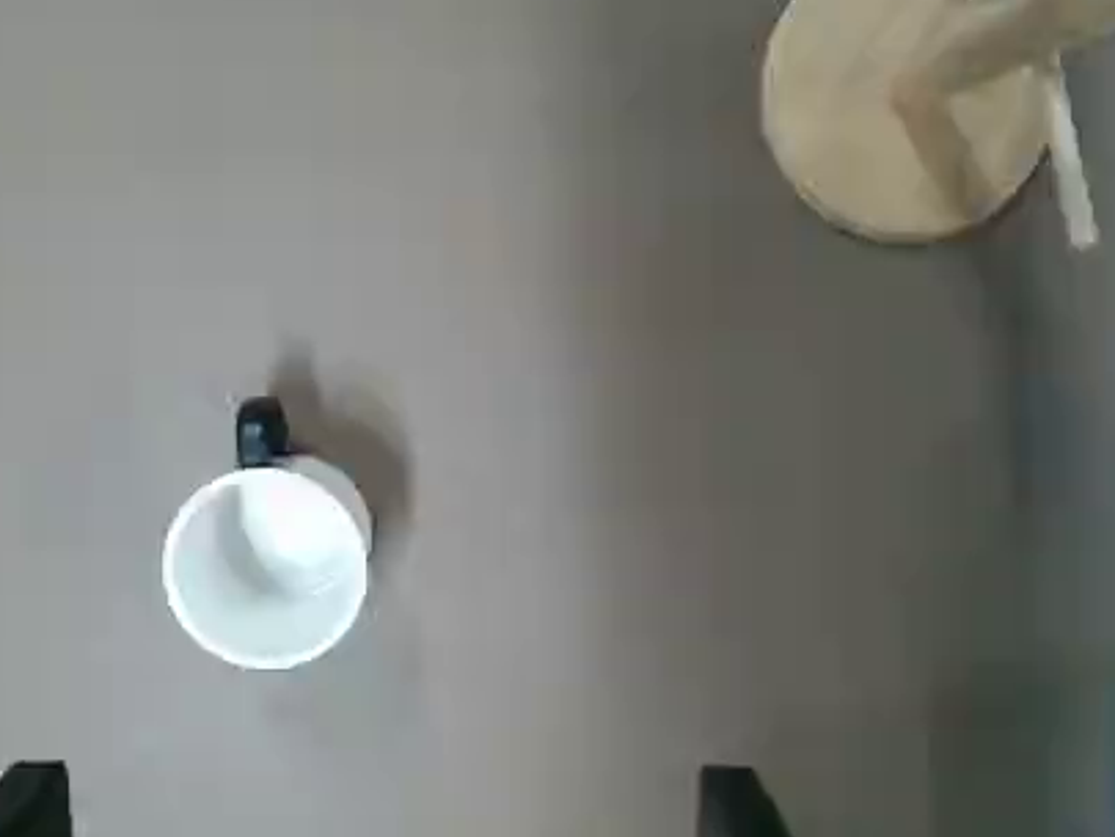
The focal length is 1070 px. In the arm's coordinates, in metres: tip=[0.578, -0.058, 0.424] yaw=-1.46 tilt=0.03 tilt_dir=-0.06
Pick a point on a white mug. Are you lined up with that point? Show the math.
White mug: pixel (268, 543)
Spot straight below the gripper: (441, 453)
Gap right in the image ≈ -0.094 m
Gap up in the image ≈ -0.050 m
Image right, in the arm's axes = (cos(yaw), sin(yaw)) = (cos(-1.46), sin(-1.46)) = (0.111, -0.994)
Image up, in the arm's axes = (-sin(yaw), cos(yaw)) = (0.994, 0.111)
Move = gap right × image right + gap up × image up = -0.094 × (0.111, -0.994) + (-0.050) × (0.994, 0.111) = (-0.060, 0.088) m
New position = tip + move = (0.578, -0.058) + (-0.060, 0.088) = (0.518, 0.030) m
Length of the move = √((-0.060)² + 0.088²) = 0.107 m
Lined up (within 0.02 m)? 0.107 ≥ 0.02, so no
